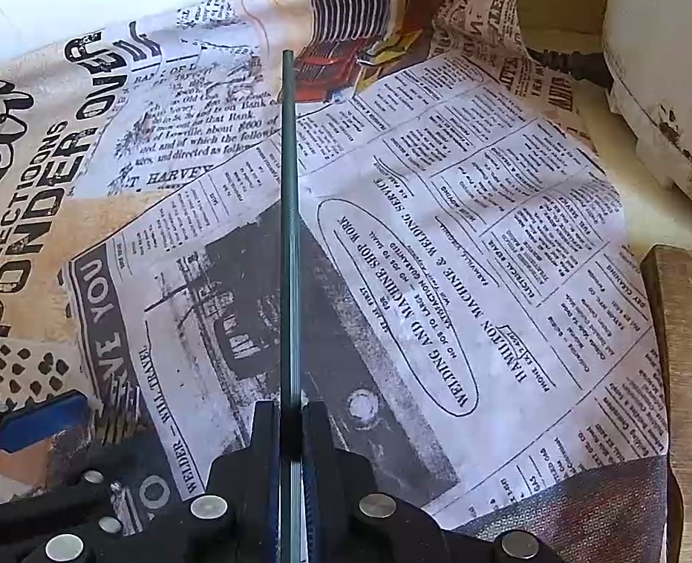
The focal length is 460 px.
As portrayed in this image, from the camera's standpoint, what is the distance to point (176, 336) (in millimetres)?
218

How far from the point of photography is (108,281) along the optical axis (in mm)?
243

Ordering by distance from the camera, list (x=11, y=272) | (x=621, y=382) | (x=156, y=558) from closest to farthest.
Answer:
(x=156, y=558) < (x=621, y=382) < (x=11, y=272)

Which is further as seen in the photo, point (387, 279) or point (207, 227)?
point (207, 227)

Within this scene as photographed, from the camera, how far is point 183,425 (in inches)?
7.71

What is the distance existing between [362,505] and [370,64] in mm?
307

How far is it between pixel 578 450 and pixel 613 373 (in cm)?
3.8

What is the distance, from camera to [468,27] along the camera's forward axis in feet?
0.928

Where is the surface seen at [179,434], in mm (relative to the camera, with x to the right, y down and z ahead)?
(-76, 71, 195)

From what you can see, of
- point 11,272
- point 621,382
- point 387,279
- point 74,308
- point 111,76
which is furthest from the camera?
point 111,76

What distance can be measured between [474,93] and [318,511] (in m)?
0.280

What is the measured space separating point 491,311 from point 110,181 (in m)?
0.262

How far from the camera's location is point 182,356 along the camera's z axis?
212mm

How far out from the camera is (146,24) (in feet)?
1.008

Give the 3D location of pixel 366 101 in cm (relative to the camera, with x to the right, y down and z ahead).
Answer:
(1.6, -12.0, 28.9)

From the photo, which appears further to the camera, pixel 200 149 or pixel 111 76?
pixel 111 76

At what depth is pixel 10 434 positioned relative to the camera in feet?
0.502

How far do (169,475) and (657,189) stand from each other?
0.308 m

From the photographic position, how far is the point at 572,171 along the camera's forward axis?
0.792ft

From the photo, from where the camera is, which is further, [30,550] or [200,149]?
[200,149]

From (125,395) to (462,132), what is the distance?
9.47 inches

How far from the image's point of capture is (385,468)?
17.8 centimetres

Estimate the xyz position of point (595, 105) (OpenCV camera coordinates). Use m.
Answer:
(0.175, -0.121, 0.267)
